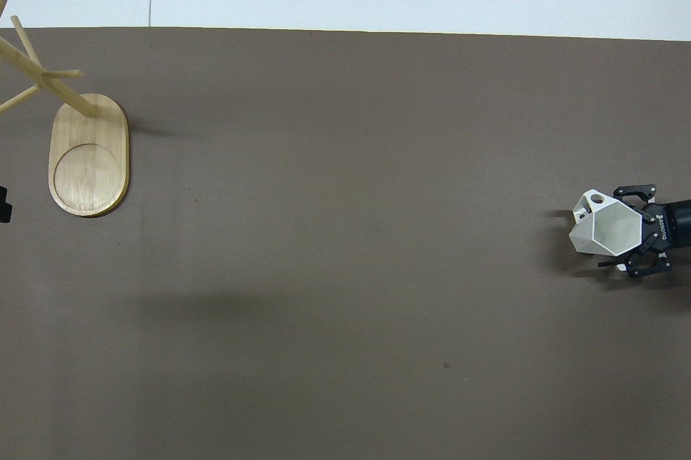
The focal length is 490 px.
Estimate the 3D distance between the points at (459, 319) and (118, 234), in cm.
61.1
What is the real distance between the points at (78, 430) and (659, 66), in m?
1.200
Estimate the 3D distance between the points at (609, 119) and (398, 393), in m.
0.617
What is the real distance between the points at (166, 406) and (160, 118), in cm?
50.4
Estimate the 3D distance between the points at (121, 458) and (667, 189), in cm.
105.4
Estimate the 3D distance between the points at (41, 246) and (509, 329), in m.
0.826
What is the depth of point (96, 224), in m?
0.847
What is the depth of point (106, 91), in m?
0.873
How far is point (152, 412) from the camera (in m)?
0.817
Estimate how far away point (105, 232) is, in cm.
84.8
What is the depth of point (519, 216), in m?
0.854
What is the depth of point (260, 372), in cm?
83.7
